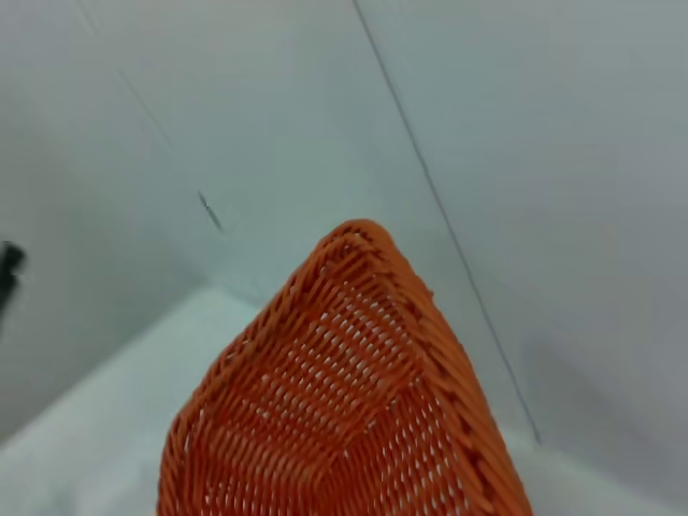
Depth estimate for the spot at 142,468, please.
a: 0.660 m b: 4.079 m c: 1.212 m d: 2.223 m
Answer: a
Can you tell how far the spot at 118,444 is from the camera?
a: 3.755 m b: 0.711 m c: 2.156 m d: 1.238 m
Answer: b
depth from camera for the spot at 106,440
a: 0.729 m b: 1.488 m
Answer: a
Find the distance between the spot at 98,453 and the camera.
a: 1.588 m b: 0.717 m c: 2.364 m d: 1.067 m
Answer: b
